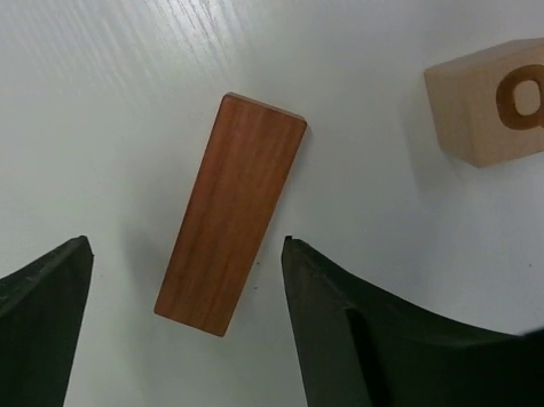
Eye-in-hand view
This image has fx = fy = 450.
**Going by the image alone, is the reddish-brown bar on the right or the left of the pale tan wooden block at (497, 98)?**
Left.

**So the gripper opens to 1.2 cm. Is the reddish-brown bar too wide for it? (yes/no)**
Yes.

